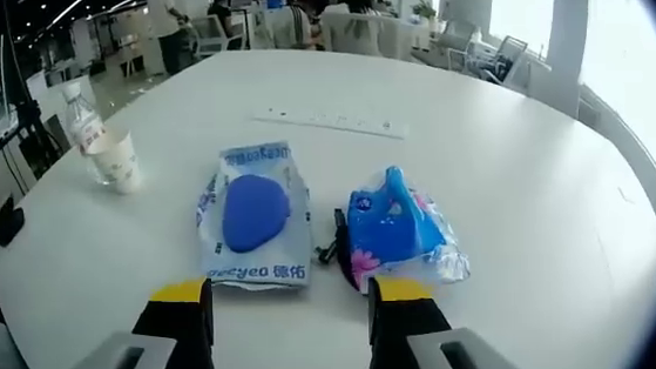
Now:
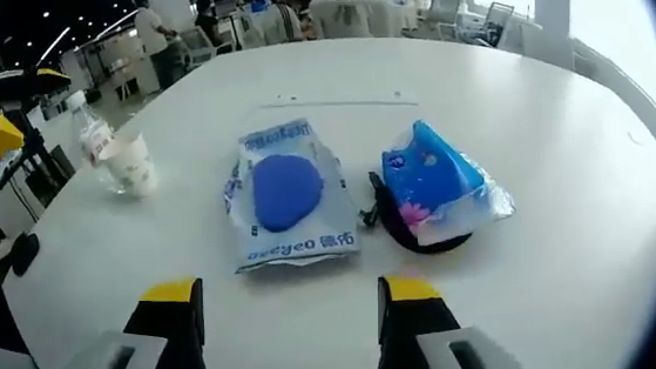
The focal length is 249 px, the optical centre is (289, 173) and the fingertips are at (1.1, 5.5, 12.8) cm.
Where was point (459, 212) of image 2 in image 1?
[406, 271]
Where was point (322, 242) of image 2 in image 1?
[275, 271]
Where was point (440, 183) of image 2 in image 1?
[397, 237]
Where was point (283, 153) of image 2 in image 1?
[259, 174]
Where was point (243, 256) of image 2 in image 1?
[204, 271]
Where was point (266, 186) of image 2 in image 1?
[237, 205]
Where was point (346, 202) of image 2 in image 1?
[307, 235]
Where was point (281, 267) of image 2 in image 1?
[234, 289]
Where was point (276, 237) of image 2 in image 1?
[236, 258]
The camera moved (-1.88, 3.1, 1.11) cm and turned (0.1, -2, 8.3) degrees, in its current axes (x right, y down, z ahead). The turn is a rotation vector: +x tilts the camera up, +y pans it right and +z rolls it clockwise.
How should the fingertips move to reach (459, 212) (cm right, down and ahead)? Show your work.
Same point in image 1: (406, 271)
Lens distortion: too large to triangulate
Depth ≈ 13.9 cm
Right of the camera ≈ 11.5 cm
Down from the camera ≈ 2.6 cm
Offset = (right, down, depth) − fingertips = (11.5, 2.6, 13.9) − (1.1, 5.5, 12.8) = (10.4, -2.9, 1.1) cm
If I closed now, would that point be between the fingertips? no
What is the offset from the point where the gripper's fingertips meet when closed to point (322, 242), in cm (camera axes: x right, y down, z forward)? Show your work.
Same point in image 1: (275, 271)
Lens distortion: too large to triangulate
Depth ≈ 19.1 cm
Right of the camera = (x − centre x) × depth / focal length = (322 − 289) × 19.1 / 249 = 2.5 cm
Down from the camera = (y − centre y) × depth / focal length = (242 − 173) × 19.1 / 249 = 5.3 cm
Offset = (right, down, depth) − fingertips = (2.5, 5.3, 19.1) − (1.1, 5.5, 12.8) = (1.4, -0.2, 6.3) cm
If I closed now, would that point be between the fingertips? no
